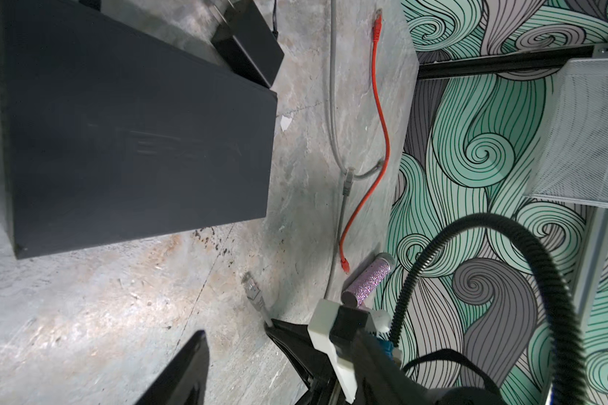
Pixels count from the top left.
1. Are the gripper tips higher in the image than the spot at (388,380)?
yes
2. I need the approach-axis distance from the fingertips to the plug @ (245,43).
~14.4 cm
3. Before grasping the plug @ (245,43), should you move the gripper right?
no
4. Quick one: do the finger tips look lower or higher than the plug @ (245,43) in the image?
lower
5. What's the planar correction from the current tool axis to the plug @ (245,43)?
2.2 cm to the left, then 10.2 cm up
